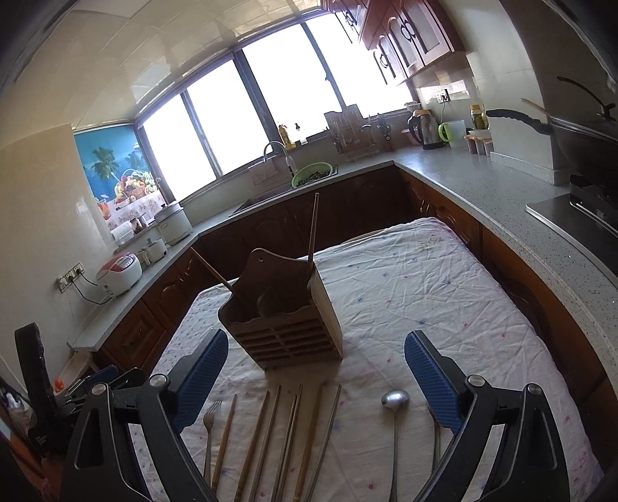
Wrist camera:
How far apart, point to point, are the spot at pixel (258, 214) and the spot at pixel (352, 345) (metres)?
1.31 m.

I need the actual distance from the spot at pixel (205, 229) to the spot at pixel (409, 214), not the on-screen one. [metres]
1.42 m.

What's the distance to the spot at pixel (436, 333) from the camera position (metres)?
0.31 m.

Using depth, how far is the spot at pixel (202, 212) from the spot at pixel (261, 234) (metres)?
0.99 m.

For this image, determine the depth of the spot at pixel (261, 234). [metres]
1.58 m.

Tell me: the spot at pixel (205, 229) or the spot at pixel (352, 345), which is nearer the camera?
The spot at pixel (352, 345).

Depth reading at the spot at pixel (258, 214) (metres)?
1.51 m.

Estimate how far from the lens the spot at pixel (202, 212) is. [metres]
2.15 m.

